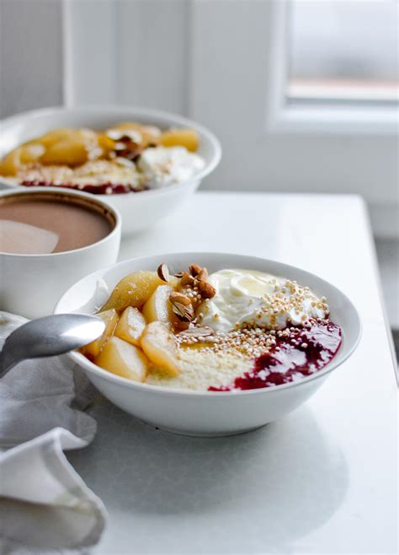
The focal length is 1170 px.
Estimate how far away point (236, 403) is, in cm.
60.3
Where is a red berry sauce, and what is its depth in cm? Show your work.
Location: (292, 358)
Edges: (208, 390), (339, 331)
Span in the image = sqrt((339 - 208)^2 + (390 - 331)^2) = 144 px
Real span: about 7.9 cm
Distance from the camera = focal length * real span / span in the image = 1170 * 7.9 / 144 = 64.2 cm
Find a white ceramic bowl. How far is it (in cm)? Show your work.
Location: (209, 402)
Edges: (70, 354), (345, 357)
Span in the image = sqrt((345 - 70)^2 + (357 - 354)^2) = 275 px
Real span: about 14.6 cm
Distance from the camera = focal length * real span / span in the image = 1170 * 14.6 / 275 = 62.1 cm
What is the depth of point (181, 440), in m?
0.652
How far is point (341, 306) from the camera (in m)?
0.694
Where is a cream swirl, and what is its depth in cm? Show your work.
Location: (258, 301)
Edges: (205, 301), (327, 304)
Span in the image = sqrt((327 - 205)^2 + (304 - 301)^2) = 122 px
Real span: about 7.2 cm
Distance from the camera = focal length * real span / span in the image = 1170 * 7.2 / 122 = 69.0 cm
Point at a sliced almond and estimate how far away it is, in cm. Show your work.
Location: (198, 331)
Edges: (178, 334), (214, 331)
Span in the image = sqrt((214 - 178)^2 + (334 - 331)^2) = 36 px
Real span: about 2.0 cm
Distance from the camera = focal length * real span / span in the image = 1170 * 2.0 / 36 = 65.0 cm
